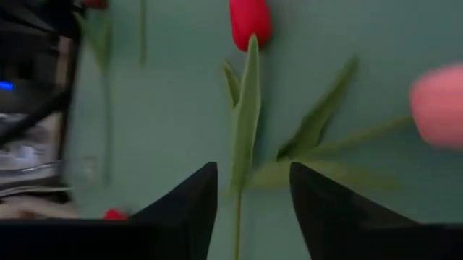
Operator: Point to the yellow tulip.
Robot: I can't find the yellow tulip in this picture.
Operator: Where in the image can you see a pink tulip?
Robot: (439,105)
